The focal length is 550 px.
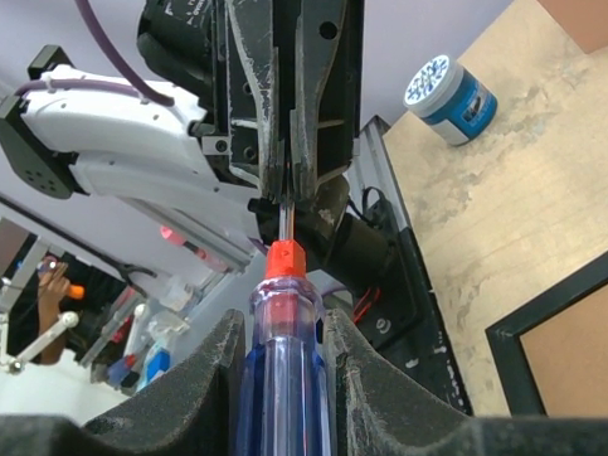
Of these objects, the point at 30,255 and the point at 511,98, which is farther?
the point at 30,255

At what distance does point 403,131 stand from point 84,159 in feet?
1.272

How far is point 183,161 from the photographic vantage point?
0.455m

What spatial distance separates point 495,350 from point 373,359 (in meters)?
0.288

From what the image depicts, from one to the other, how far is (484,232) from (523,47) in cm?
23.1

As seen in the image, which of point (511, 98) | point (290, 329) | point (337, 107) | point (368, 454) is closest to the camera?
point (368, 454)

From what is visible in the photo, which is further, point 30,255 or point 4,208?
point 30,255

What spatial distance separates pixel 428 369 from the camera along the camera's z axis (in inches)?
17.02

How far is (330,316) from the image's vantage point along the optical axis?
0.134 metres

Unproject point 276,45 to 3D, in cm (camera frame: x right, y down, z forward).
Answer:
(-1.2, -7.8, 23.9)

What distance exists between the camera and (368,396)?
0.085 m

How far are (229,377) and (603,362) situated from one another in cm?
27.7

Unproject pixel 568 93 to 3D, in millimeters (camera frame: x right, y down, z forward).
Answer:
(229, -116, 485)

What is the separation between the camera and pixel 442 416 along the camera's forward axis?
0.253ft

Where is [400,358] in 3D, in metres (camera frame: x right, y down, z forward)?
(0.083, 0.113, 0.467)

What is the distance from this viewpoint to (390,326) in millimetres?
490

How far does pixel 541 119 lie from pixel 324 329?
0.438 m

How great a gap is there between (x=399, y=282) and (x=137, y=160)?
26.5cm

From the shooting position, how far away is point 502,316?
0.373m

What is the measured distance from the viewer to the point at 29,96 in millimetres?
469

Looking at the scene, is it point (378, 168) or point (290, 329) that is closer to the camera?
point (290, 329)

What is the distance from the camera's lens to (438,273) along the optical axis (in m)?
0.494

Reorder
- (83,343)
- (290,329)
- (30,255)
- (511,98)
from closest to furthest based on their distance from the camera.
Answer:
(290,329)
(511,98)
(30,255)
(83,343)
